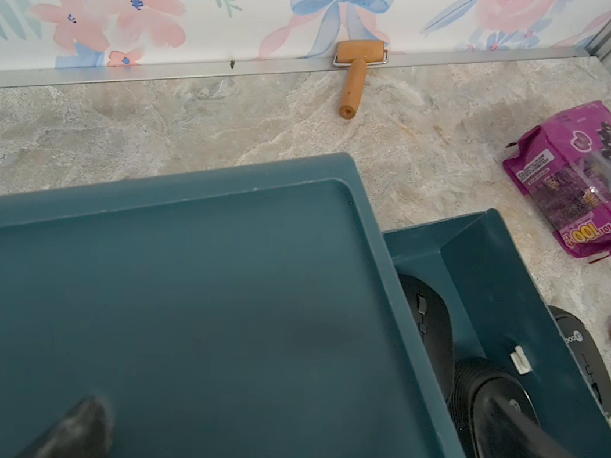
- Along the direction of approach, how far does the purple snack packet lie ahead of the tips (mm)? A rough figure will do. Digits only.
= 303
- How long is a straight line from the fingertips to the orange roller (mm)? A rough figure will do. Digits only.
= 417
- Could you tell me how far to the left or right the purple snack packet is from the fingers (mm)? A rough figure will do.
= 306 to the right
